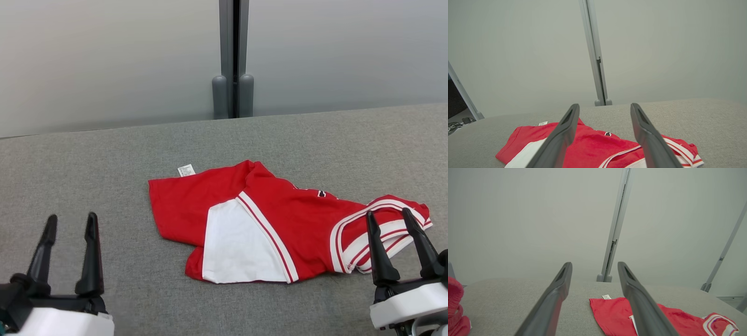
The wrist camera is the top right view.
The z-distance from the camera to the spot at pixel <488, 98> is 93.0 centimetres.
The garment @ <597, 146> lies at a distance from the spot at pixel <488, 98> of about 105.9 centimetres.
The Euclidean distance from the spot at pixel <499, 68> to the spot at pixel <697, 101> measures 106.9 centimetres.
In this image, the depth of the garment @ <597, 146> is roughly 23.7 centimetres.
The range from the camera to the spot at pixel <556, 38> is 72.5 centimetres.
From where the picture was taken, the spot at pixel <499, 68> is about 83.3 centimetres away.
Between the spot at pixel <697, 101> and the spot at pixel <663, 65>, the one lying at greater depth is the spot at pixel <663, 65>.
